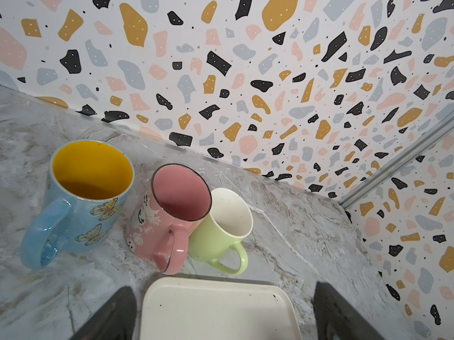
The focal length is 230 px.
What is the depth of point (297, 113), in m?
0.591
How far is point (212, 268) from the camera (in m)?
0.403
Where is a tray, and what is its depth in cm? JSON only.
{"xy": [208, 321], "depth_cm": 33.9}
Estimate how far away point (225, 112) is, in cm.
55.1
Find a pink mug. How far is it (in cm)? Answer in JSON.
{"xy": [175, 205], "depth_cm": 36.8}
